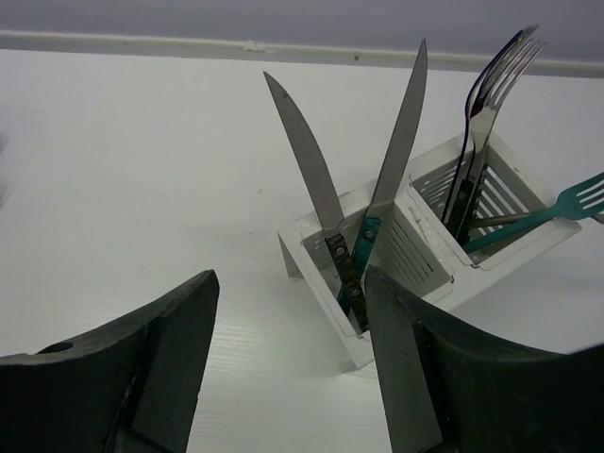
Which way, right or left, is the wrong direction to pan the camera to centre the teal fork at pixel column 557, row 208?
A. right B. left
B.
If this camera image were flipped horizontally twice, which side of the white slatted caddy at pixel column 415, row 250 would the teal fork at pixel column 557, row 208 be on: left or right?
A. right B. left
A.
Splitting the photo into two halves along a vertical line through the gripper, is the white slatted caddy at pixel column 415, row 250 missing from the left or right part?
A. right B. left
B.
